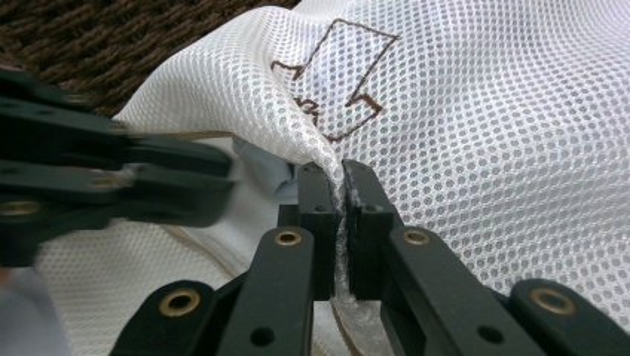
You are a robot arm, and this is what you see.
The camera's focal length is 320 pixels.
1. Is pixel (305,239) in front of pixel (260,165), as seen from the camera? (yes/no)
Yes.
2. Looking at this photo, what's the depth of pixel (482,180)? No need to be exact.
Approx. 0.11 m.
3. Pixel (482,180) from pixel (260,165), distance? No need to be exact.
Approx. 0.08 m.
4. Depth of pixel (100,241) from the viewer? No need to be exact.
Approx. 0.17 m.
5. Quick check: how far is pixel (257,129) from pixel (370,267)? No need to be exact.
Approx. 0.06 m.
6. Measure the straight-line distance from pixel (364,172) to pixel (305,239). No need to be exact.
Approx. 0.04 m.
